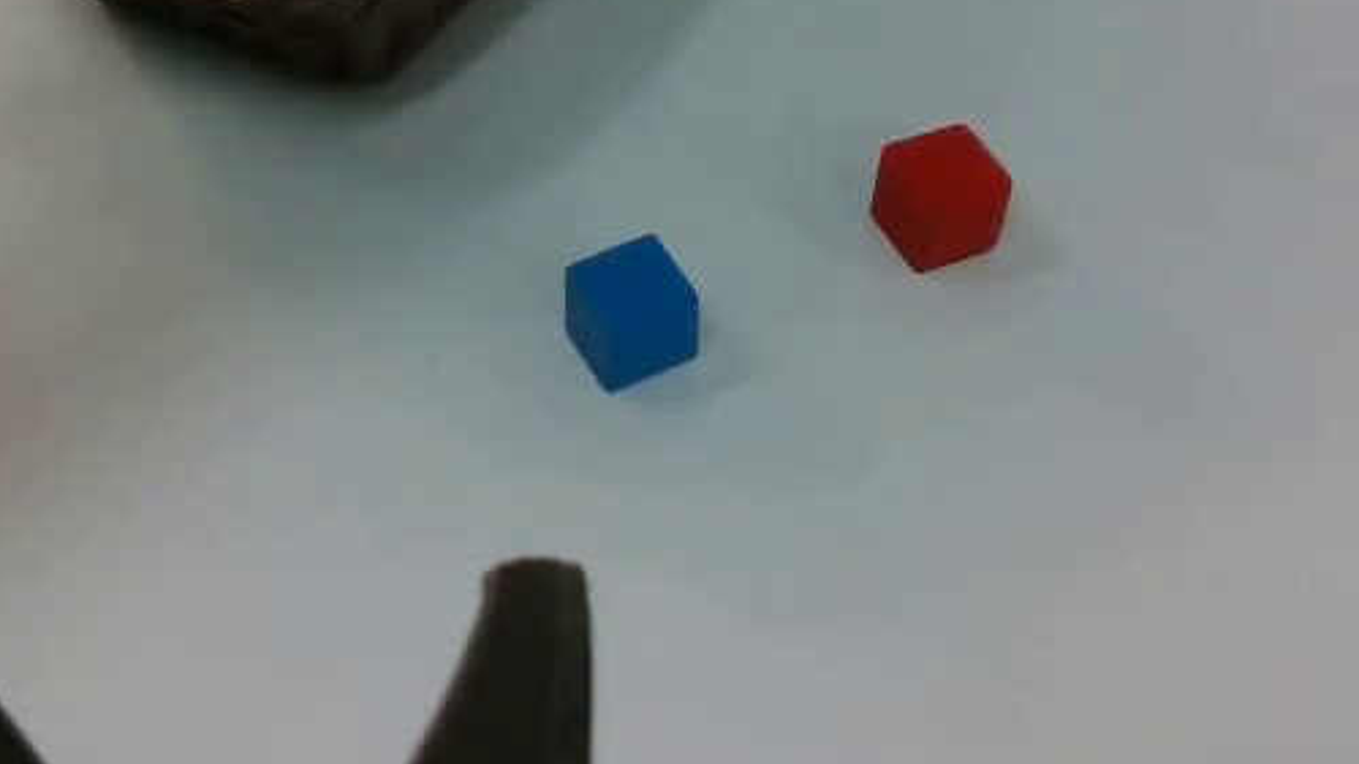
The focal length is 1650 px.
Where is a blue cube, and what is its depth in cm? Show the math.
Pixel: (631, 314)
Opposite edges: (605, 250), (657, 373)
Apparent span = √((657 - 605)² + (373 - 250)²) = 134 px
True span ≈ 3.8 cm
Distance from the camera = focal length · true span / apparent span = 1650 · 3.8 / 134 = 46.8 cm
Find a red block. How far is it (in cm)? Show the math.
Pixel: (939, 205)
Opposite edges: (873, 219), (1007, 174)
Apparent span = √((1007 - 873)² + (219 - 174)²) = 141 px
True span ≈ 4.2 cm
Distance from the camera = focal length · true span / apparent span = 1650 · 4.2 / 141 = 49.1 cm
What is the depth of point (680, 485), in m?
0.452
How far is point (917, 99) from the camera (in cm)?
55.1
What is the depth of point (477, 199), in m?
0.526
